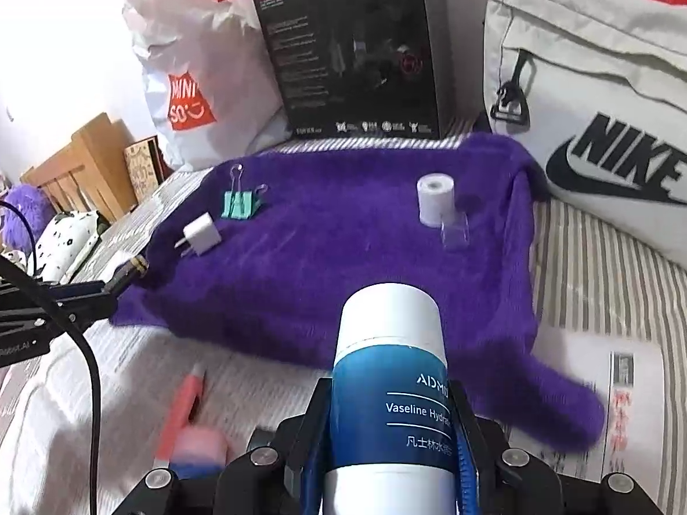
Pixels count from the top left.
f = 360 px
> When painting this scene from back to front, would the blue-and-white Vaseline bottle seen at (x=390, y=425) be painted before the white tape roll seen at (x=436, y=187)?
no
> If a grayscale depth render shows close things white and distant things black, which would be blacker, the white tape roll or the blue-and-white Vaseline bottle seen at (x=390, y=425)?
the white tape roll
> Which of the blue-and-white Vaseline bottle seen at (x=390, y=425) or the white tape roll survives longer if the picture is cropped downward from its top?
the blue-and-white Vaseline bottle
